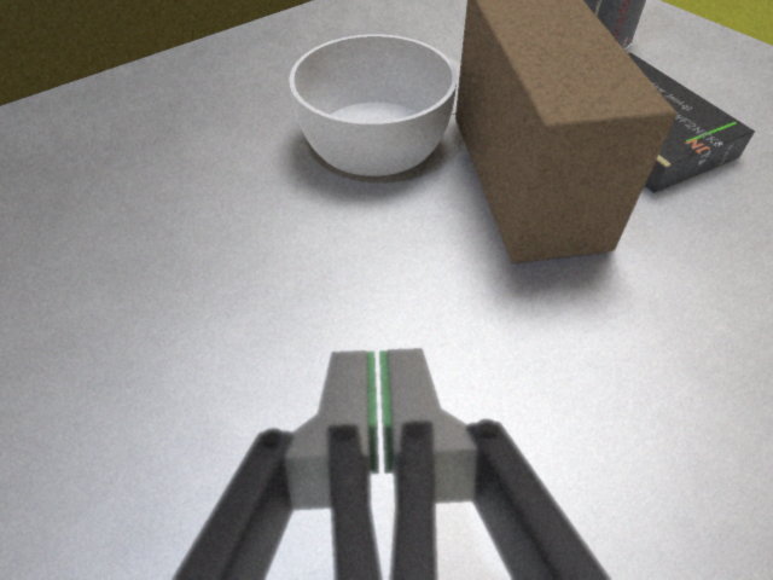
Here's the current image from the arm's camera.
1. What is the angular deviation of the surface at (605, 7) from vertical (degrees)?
0
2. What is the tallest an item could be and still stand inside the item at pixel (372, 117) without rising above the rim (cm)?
4.3
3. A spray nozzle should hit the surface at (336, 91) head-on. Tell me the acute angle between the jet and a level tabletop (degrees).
20
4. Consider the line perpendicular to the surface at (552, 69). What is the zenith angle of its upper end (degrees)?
0
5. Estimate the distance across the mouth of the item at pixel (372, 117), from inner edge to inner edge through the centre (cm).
9.6
